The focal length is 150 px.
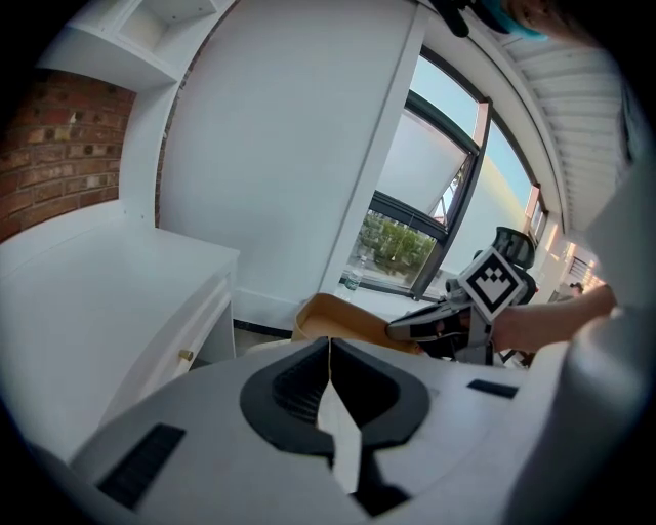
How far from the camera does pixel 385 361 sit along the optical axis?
6.8 centimetres

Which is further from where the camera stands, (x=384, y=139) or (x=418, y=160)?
(x=418, y=160)

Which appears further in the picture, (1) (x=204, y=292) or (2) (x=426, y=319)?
(1) (x=204, y=292)

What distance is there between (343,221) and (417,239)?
2.834ft

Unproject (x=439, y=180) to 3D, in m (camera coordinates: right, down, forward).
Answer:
(0.983, -0.719, 1.096)

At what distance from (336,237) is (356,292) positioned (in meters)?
0.563

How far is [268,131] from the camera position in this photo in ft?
1.818

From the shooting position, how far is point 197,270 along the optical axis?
304 mm

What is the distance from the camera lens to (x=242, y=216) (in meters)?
0.700

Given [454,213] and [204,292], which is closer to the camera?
[204,292]

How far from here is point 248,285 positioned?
850 mm

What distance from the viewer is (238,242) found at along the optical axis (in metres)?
0.747

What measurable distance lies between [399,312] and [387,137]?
1155mm

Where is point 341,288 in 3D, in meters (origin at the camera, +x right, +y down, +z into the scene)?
(0.097, 0.181, 1.044)

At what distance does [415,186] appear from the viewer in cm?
110.9

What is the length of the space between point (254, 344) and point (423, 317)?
106.1 centimetres

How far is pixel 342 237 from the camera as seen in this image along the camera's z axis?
785 mm

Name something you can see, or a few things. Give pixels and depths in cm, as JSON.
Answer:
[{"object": "container", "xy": [336, 312], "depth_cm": 24.1}]
